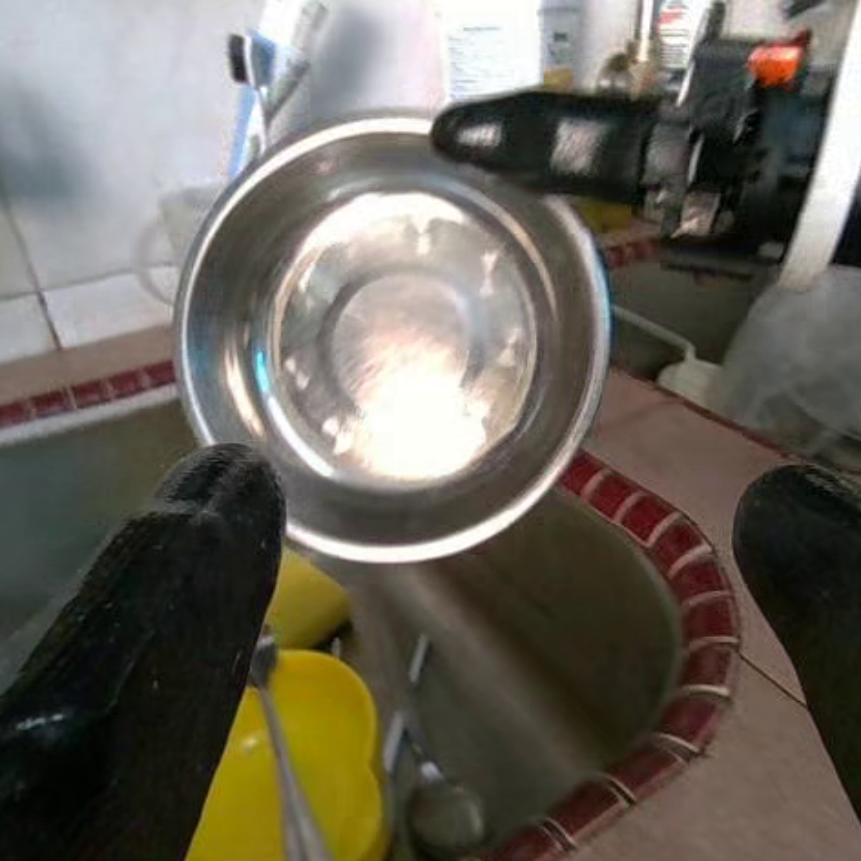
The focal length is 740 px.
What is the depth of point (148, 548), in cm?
7.1
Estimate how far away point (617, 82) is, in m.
0.582
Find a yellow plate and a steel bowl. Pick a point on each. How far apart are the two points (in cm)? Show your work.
Yellow plate: pixel (323, 703), depth ≈ 33.4 cm
Steel bowl: pixel (393, 314), depth ≈ 26.5 cm
Difference in the image plane ≈ 17.1 cm
Depth difference = 33.4 − 26.5 = 6.9 cm
Straight-line distance = √(difference in the image plane² + depth difference²) = √(17.1² + 6.9²) = 18.4 cm
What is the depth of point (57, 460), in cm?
38.8
